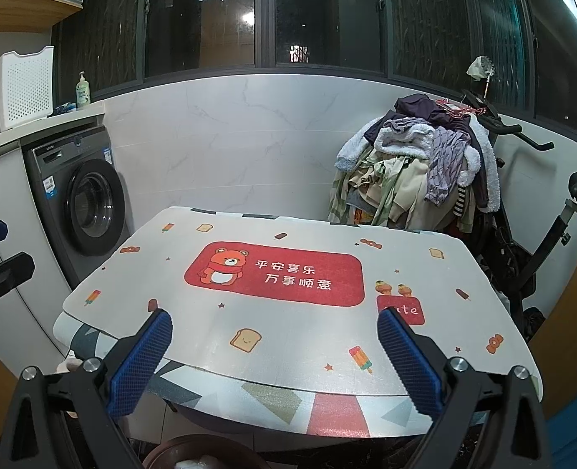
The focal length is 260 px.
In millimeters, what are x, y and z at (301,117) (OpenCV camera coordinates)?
(72, -606, 1230)

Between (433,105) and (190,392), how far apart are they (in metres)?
1.28

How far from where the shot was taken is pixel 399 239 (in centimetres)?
67.7

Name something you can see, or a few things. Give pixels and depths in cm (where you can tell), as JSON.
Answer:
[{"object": "white basket", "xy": [25, 89]}, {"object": "red bear panel", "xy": [275, 277], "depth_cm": 53.4}, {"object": "table", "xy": [301, 319], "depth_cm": 43.2}, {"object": "washing machine", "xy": [84, 198], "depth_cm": 100.4}]

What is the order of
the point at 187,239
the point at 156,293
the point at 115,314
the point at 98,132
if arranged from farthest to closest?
the point at 98,132, the point at 187,239, the point at 156,293, the point at 115,314

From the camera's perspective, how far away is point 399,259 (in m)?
0.59

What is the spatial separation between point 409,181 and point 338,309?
652 mm

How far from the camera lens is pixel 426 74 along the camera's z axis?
1311 millimetres

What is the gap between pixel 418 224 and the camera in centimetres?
87.6

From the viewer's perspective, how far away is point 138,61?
3.493ft

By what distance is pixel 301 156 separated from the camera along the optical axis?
1334mm

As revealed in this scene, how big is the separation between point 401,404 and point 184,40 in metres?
1.76

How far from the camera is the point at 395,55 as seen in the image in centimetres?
123.6

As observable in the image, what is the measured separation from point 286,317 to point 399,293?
0.24 meters

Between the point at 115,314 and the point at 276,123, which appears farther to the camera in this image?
the point at 276,123

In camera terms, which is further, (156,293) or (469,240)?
(469,240)

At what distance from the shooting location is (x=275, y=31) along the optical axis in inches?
43.60

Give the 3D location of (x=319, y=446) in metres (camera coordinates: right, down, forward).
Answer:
(0.106, 0.651, 0.589)
